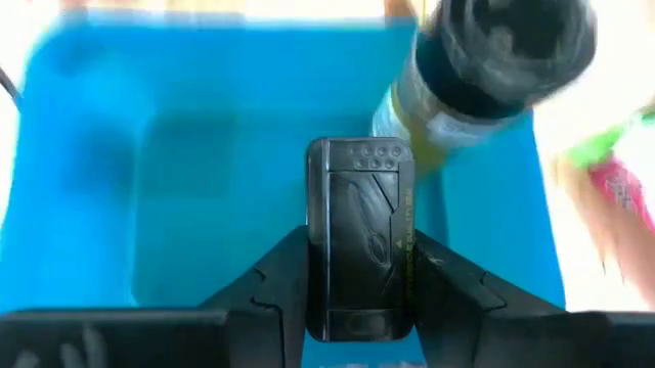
What translation, sideways and vertical only, points the jaws at the dark lid at pixel x=503, y=46?
A) right by 0.034 m / down by 0.059 m
B) left by 0.034 m / down by 0.059 m
C) right by 0.034 m / up by 0.059 m
D) left by 0.034 m / up by 0.059 m
-> C
